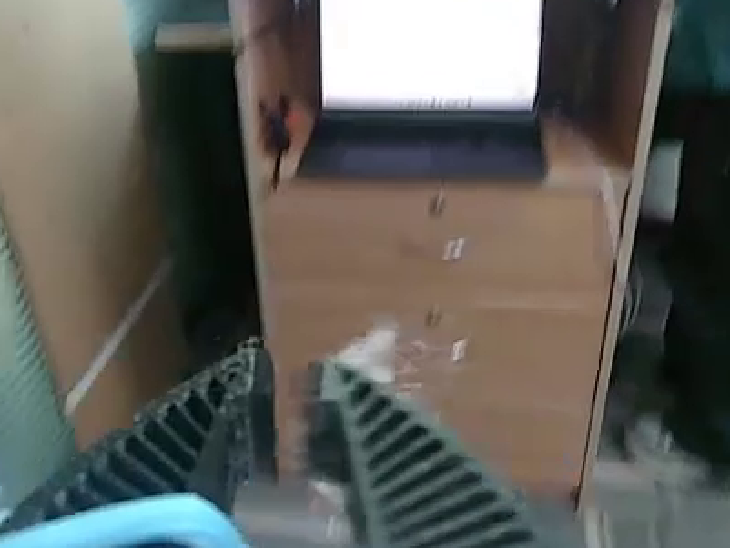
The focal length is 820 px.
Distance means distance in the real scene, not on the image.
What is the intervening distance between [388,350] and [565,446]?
392 millimetres

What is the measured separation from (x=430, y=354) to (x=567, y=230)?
0.313 meters

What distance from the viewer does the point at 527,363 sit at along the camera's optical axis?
144.3 centimetres

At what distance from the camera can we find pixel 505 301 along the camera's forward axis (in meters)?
1.383

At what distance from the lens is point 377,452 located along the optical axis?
0.106 meters

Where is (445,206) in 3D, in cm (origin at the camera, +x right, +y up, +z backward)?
(12.6, 10.6, -129.5)

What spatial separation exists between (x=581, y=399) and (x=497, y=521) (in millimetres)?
1457

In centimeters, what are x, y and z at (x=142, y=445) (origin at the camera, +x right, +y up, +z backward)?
(-2.9, -2.2, -10.7)

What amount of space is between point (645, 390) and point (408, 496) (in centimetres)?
186.9

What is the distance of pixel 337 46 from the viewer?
1.392 m

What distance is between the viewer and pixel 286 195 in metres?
1.284

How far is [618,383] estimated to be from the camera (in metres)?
1.869

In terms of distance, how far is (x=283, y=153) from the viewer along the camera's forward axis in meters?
1.356

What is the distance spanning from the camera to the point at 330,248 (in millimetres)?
1332

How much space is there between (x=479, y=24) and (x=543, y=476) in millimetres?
831

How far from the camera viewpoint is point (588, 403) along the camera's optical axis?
1.494m

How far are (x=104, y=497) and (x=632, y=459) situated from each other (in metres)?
1.716

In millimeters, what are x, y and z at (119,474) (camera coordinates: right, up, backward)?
(-31, -25, -104)
